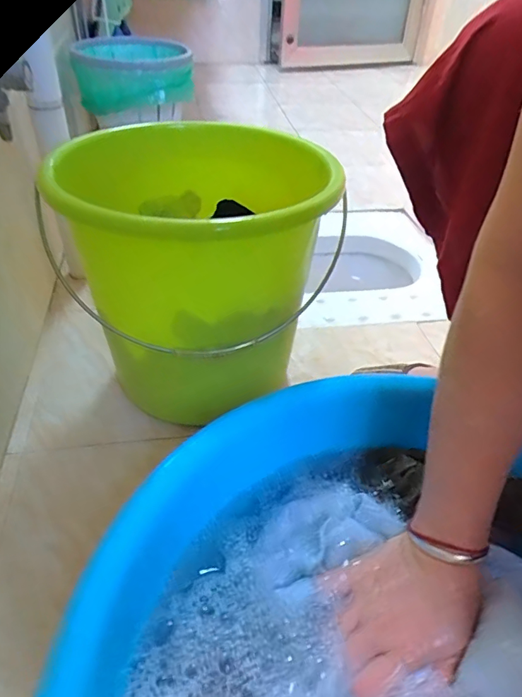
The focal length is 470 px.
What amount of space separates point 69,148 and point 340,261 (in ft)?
1.95

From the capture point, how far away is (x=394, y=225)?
1.14 m

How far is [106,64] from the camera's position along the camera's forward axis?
34.77 inches

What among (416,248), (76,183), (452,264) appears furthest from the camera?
(416,248)

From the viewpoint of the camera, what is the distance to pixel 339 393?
436 mm

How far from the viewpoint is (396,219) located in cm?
113.6

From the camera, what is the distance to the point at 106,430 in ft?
1.96

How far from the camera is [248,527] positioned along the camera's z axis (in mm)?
396

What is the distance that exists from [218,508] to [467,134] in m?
0.35

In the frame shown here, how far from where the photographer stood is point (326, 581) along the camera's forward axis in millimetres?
361

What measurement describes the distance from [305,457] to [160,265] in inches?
8.68

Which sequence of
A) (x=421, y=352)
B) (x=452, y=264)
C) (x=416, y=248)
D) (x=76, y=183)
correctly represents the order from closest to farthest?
(x=452, y=264) → (x=76, y=183) → (x=421, y=352) → (x=416, y=248)

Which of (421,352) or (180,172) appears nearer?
(180,172)

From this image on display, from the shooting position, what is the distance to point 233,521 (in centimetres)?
40.2

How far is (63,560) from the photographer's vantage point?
0.48 m

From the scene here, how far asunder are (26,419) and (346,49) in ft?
7.29

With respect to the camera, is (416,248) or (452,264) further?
(416,248)

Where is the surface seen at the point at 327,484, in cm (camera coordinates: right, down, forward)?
(6.0, 12.4, 43.0)

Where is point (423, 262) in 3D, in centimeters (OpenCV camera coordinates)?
(33.2, -17.5, 96.4)

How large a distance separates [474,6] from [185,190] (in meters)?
2.25

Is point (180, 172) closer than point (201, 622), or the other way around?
point (201, 622)

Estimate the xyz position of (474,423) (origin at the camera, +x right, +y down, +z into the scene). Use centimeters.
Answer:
(14.1, 4.9, 31.2)

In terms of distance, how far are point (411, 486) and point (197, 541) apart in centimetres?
19.4
